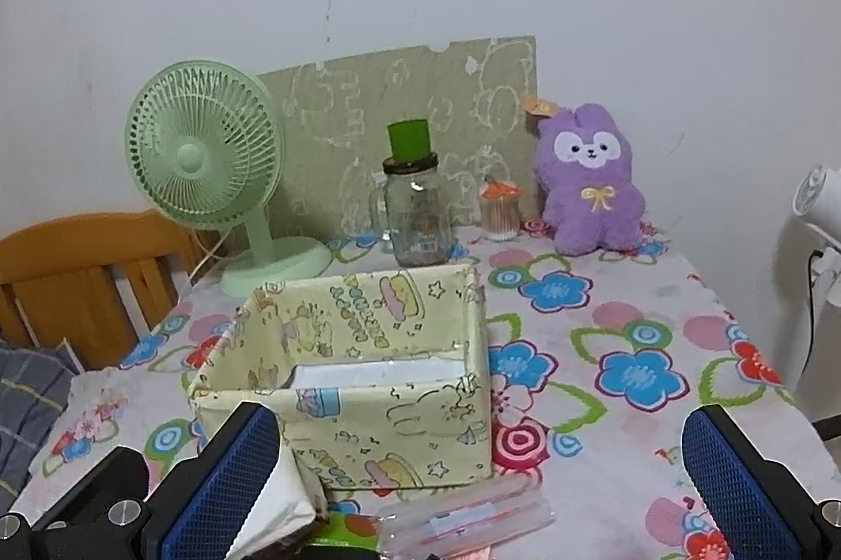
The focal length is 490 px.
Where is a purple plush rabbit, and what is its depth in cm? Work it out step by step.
Location: (589, 179)
Edges: (543, 190), (632, 173)
Span in the image = sqrt((632 - 543)^2 + (190 - 173)^2) = 91 px
True span: about 12.4 cm
Distance from the camera = focal length * true span / span in the image = 490 * 12.4 / 91 = 66.8 cm
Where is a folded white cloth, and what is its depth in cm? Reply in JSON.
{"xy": [282, 507], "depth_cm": 22.4}
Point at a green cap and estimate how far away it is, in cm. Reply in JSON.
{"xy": [411, 141], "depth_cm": 58.0}
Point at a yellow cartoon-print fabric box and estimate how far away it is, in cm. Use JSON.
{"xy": [357, 416], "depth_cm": 27.3}
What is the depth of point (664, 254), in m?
0.600
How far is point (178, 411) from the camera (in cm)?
39.8
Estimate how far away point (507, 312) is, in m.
0.515
